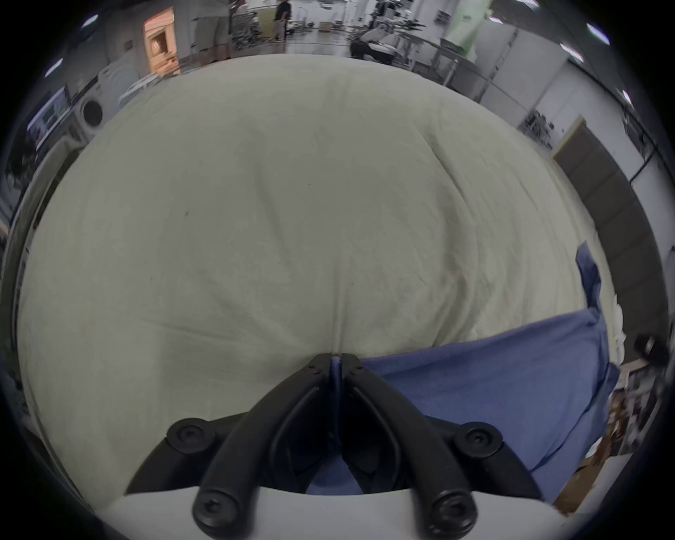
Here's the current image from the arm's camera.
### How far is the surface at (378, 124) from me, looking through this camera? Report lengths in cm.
17.9 cm or so.

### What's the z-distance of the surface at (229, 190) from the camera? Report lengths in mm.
That's 121 mm.

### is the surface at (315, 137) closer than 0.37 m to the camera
yes

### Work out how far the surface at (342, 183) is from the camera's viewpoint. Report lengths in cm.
It's about 13.3 cm away.

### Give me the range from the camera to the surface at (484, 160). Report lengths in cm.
Maybe 20.1 cm.

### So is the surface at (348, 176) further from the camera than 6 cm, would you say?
yes

